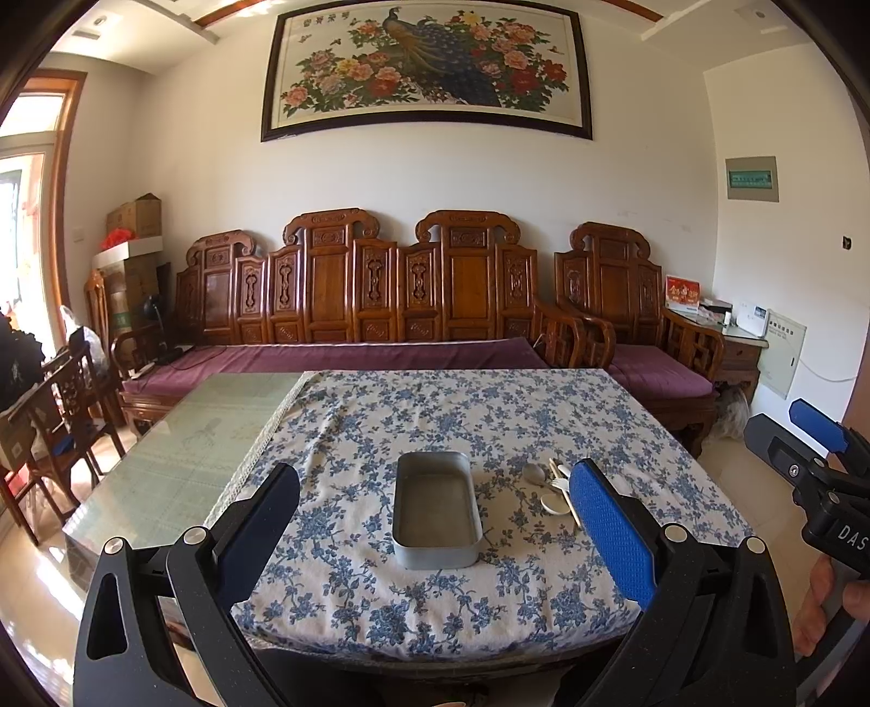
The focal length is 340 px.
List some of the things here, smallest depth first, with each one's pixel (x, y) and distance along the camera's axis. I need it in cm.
- blue floral tablecloth: [334, 582]; 37.6 cm
- rectangular metal tray: [436, 525]; 48.6 cm
- white spoon: [554, 504]; 50.8 cm
- metal spoon: [532, 473]; 58.5 cm
- black desk lamp: [151, 306]; 132.8 cm
- carved wooden sofa: [670, 363]; 133.9 cm
- carved wooden sofa: [336, 294]; 161.9 cm

